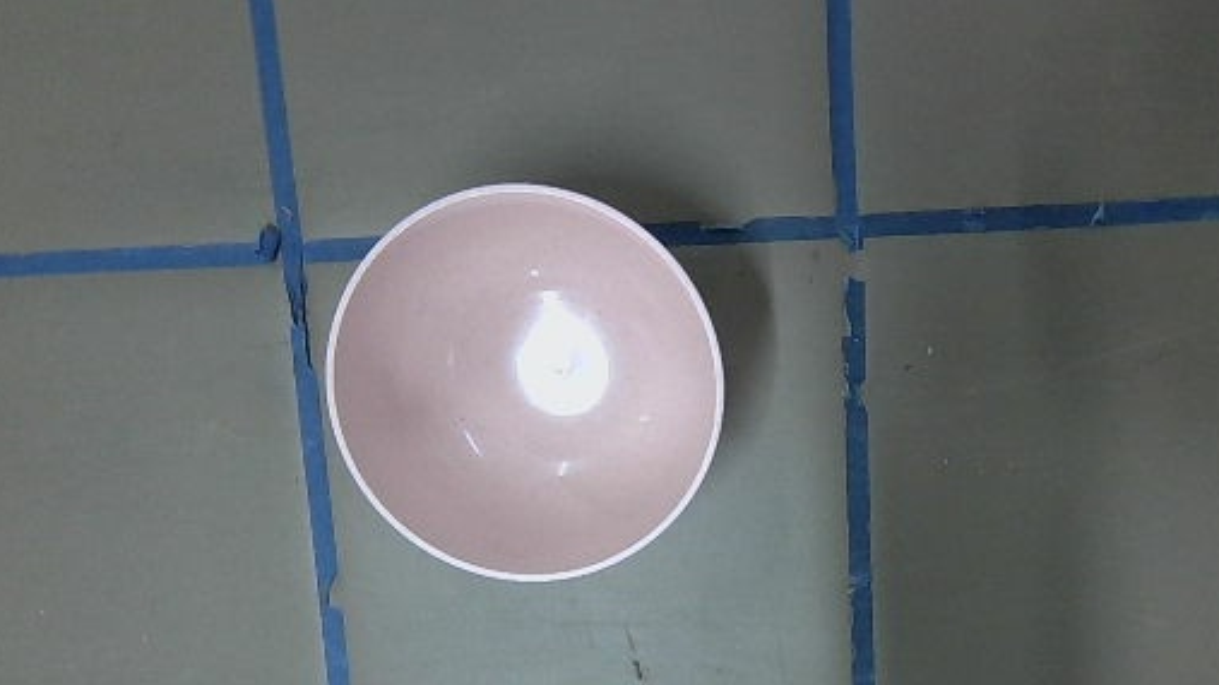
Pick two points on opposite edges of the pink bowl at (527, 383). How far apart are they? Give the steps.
True size: about 14.9 cm
Edges: (525, 186), (525, 580)
Size in pixels = 580 - 186 = 394 px
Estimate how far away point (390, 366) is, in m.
0.442
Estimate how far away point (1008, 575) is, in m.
0.496
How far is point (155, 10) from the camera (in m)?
0.462
